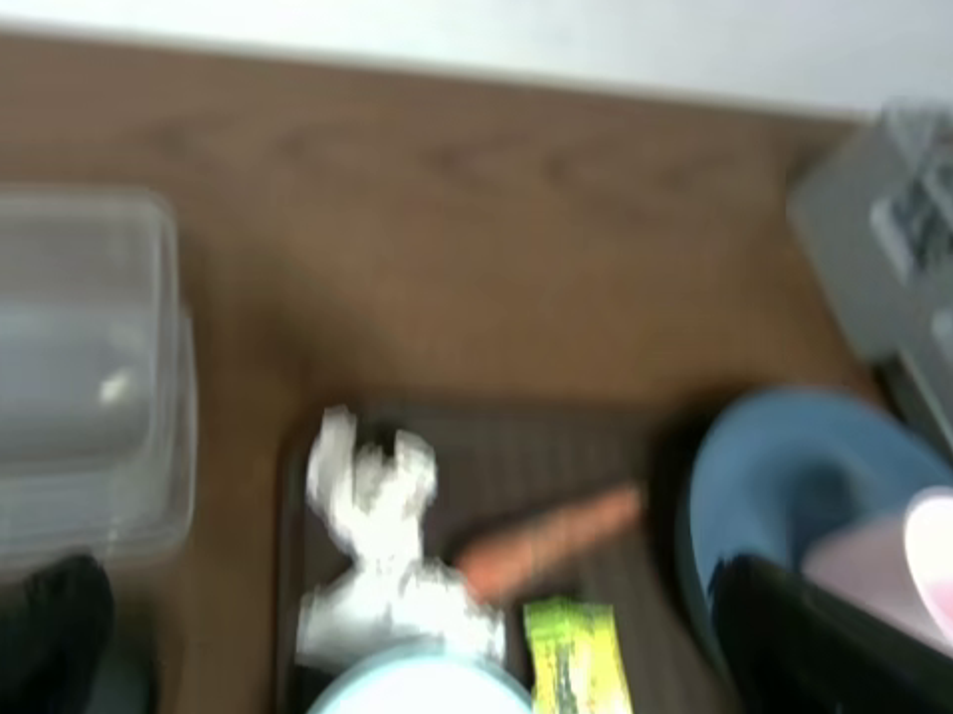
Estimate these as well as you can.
(1) How much up or down, in gripper terms, separates the jaws' aim from the yellow-green snack packet @ <583, 689>?
[1] up by 21 centimetres
[2] down by 21 centimetres
Solution: 2
(2) How far off is the yellow-green snack packet @ <583, 689> from whoever took this picture?
[1] 65 centimetres
[2] 32 centimetres
[3] 135 centimetres
Solution: 2
(3) Checking alignment with the yellow-green snack packet @ <583, 689>: does the arm go left or right?
[1] right
[2] left
Solution: 1
